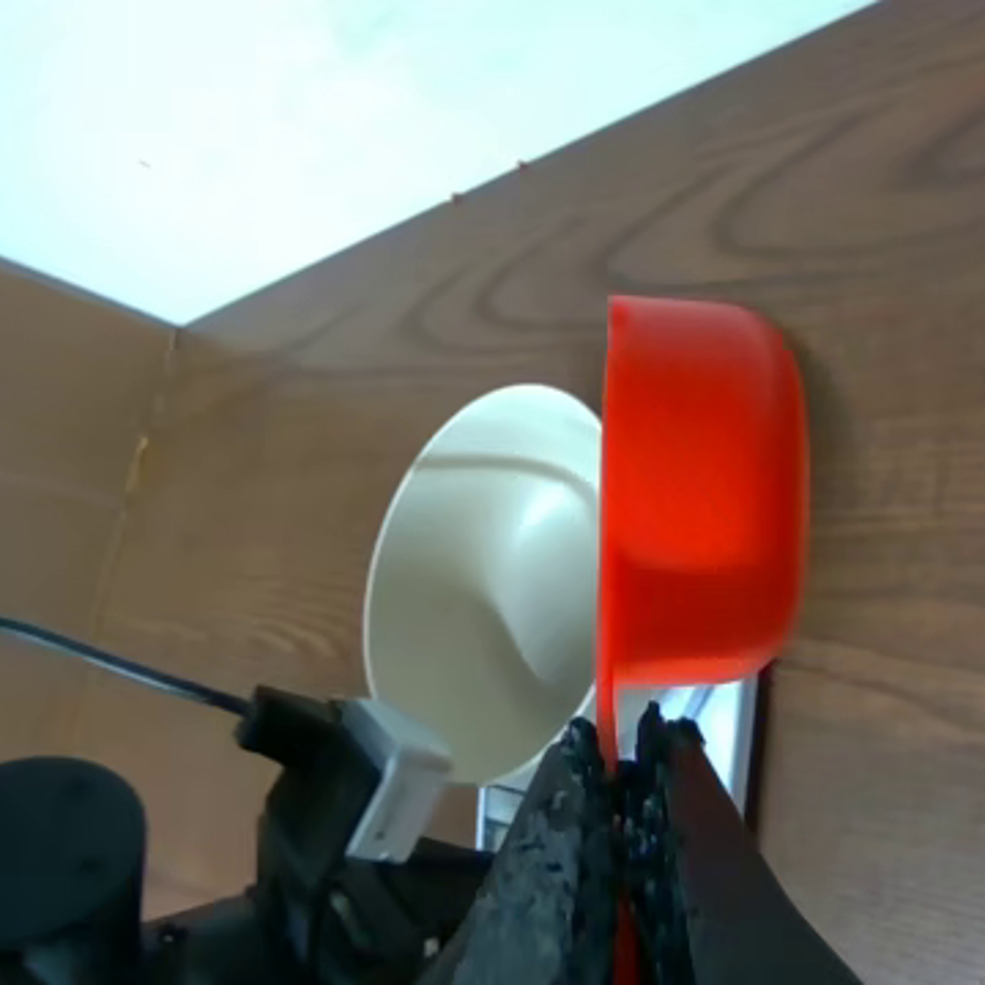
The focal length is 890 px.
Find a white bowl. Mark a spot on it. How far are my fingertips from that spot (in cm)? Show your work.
Where the fingertips would meet: at (597, 814), depth ≈ 9.5 cm
White bowl: at (488, 543), depth ≈ 44.5 cm
Ahead = object depth − fingertip depth = 44.5 − 9.5 = 35.0 cm
Right of the fingertips ≈ -5.5 cm
Down from the fingertips ≈ -0.7 cm
Straight-line distance = √(ahead² + right² + down²) = √(35.0² + (-5.5)² + (-0.7)²) = 35.4 cm
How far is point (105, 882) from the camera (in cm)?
22.5
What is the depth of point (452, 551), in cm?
44.0
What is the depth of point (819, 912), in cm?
33.9
